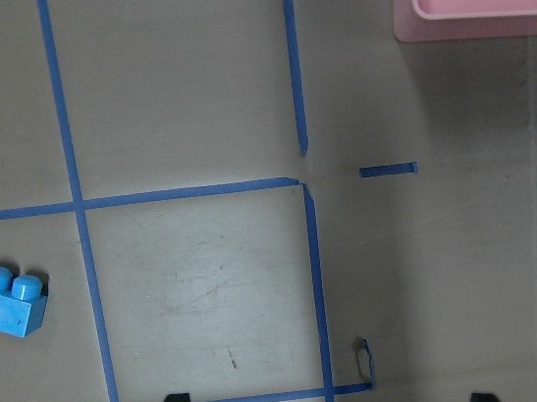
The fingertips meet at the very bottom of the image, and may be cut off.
- Find the left/right offset of the block relative to the tips of the gripper. (in cm) Return JSON. Count right as positive.
- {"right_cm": -30.5}
- Tell me how far into the scene the block sits, measured from the camera. (in cm) Return JSON.
- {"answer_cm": 46.2}
